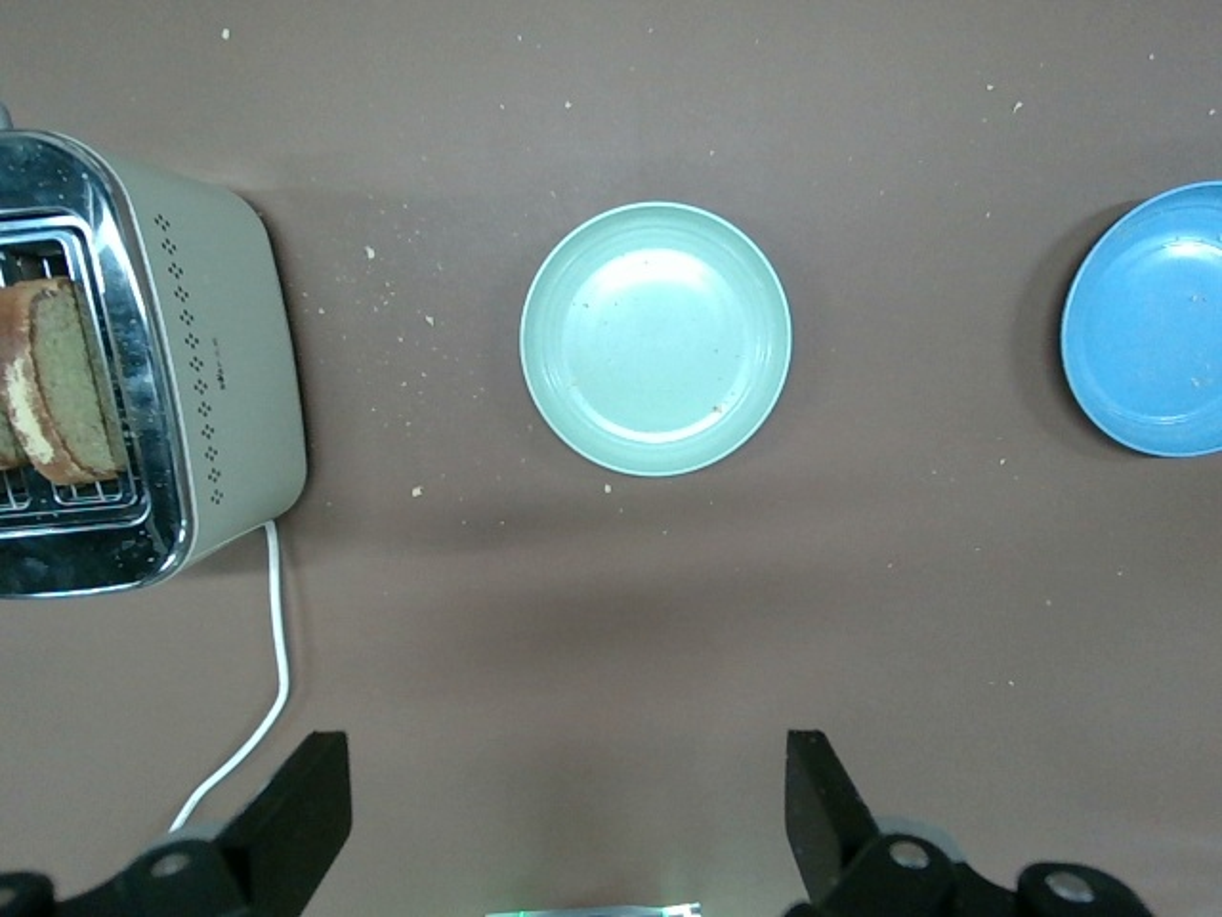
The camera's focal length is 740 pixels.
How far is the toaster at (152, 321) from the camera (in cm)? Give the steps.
Actual size ≈ 23.7 cm
Opposite edges: (152, 169), (152, 583)
Apparent size = 583 − 169 = 414 px
Depth = focal length × actual size ÷ apparent size = 740 × 23.7 ÷ 414 = 42.4 cm
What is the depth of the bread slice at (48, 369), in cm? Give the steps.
Actual size ≈ 10.0 cm
Opposite edges: (22, 284), (82, 481)
Apparent size = √((82 − 22)² + (481 − 284)²) = 206 px
Depth = focal length × actual size ÷ apparent size = 740 × 10.0 ÷ 206 = 35.9 cm
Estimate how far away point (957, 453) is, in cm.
58.1
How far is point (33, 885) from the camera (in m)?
0.10
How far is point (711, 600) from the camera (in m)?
0.60
